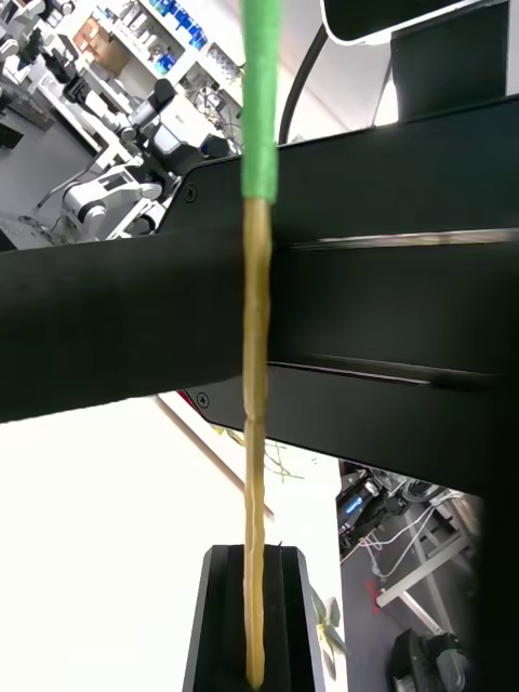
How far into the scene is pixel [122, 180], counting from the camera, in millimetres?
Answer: ~1994 mm
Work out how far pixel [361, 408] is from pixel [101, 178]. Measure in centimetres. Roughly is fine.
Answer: ~216 cm
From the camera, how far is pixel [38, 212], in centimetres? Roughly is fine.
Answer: ~288 cm
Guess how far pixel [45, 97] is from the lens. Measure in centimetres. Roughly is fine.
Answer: ~499 cm
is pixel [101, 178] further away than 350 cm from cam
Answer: nope
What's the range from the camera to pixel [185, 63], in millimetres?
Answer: ~5219 mm
